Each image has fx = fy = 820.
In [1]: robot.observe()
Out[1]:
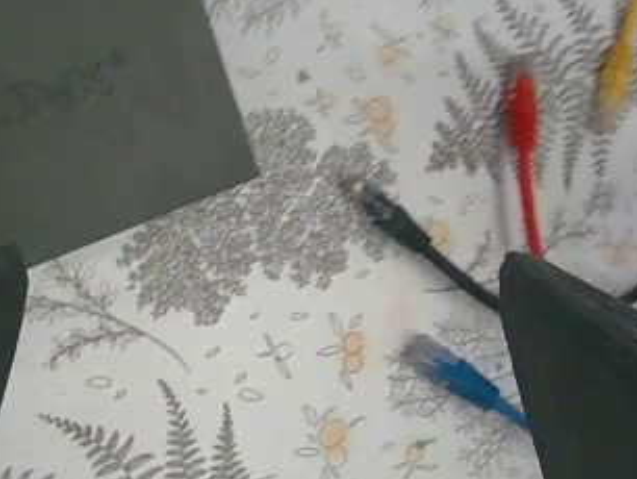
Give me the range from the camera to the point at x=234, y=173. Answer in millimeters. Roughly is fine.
280 millimeters.
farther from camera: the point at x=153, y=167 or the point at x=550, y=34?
The point at x=550, y=34, by depth.
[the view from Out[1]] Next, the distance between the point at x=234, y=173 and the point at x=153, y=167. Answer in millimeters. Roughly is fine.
29 millimeters or so.
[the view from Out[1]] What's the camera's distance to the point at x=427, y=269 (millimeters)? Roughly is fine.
About 355 millimeters.
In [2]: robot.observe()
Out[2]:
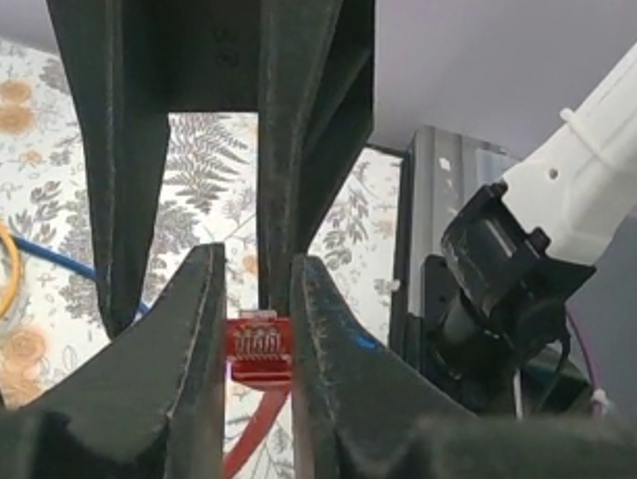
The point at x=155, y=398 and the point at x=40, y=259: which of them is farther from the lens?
The point at x=40, y=259 is more distant.
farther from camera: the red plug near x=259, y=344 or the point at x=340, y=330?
The red plug near x=259, y=344 is farther.
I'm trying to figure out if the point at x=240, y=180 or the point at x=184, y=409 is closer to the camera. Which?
The closer one is the point at x=184, y=409.
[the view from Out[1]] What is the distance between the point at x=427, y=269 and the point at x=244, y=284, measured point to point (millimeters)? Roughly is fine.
That's roughly 85 millimeters.
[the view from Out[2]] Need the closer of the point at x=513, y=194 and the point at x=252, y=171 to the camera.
That would be the point at x=513, y=194.
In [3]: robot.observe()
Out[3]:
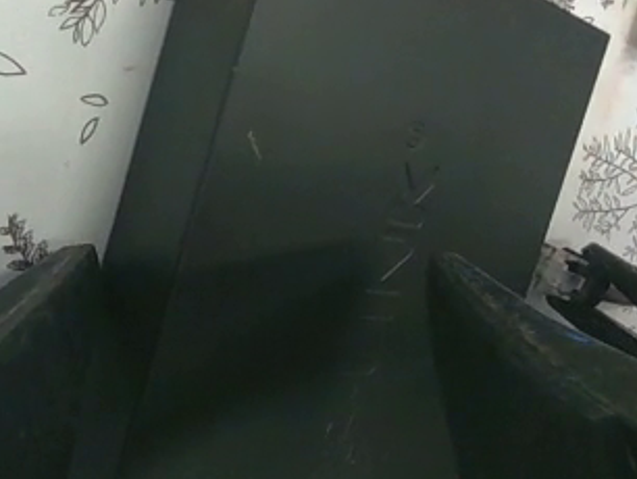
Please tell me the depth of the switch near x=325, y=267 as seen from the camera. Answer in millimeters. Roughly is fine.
Roughly 154 millimeters.
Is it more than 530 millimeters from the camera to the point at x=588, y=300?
Nope.
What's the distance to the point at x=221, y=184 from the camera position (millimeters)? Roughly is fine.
About 133 millimeters from the camera.
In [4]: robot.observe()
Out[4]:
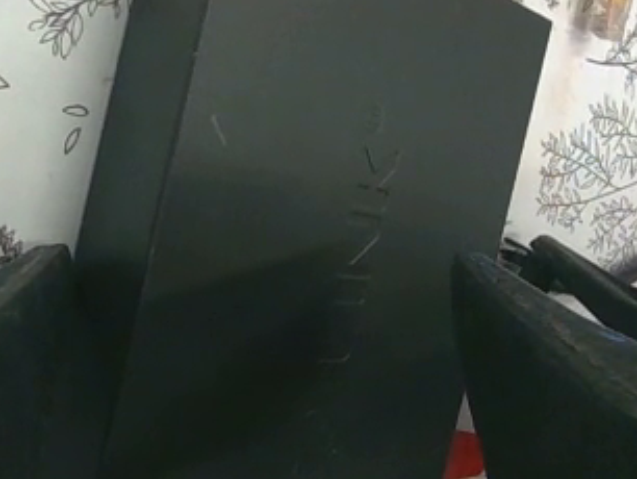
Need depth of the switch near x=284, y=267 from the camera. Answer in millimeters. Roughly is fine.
It's roughly 156 millimeters from the lens.
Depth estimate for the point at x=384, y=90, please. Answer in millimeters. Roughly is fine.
162 millimeters or so.
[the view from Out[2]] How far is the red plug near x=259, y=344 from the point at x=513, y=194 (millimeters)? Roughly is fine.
405 millimeters or so.
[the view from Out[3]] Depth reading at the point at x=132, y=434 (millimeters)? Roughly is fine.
Estimated at 138 millimeters.
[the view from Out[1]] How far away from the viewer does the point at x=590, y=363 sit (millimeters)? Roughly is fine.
It's 113 millimeters away.
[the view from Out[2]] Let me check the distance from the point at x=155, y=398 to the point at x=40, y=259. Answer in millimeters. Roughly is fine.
The distance is about 529 millimeters.
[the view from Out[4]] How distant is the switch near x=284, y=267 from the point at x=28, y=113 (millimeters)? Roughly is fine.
Best guess: 55 millimeters.
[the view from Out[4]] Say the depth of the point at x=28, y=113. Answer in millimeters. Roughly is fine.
140 millimeters or so.
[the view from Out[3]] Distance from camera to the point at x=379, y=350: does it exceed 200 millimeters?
Nope.
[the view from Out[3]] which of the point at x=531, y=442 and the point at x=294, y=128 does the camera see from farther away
Probably the point at x=294, y=128.
